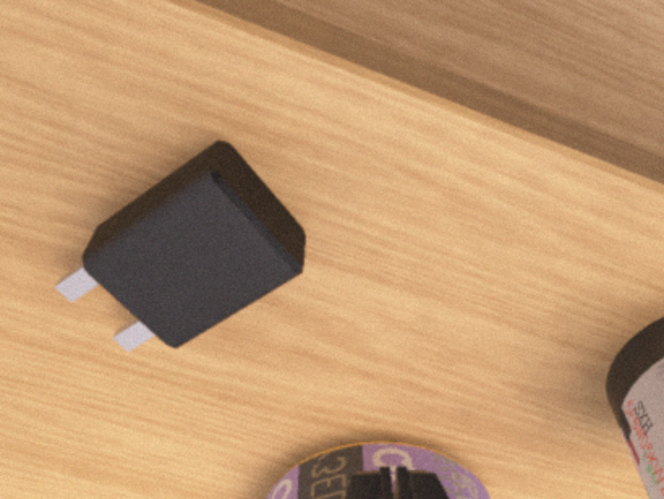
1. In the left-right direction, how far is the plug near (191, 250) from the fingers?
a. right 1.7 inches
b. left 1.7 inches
b
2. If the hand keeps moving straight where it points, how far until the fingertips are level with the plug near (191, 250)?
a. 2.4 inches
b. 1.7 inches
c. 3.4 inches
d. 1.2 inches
c
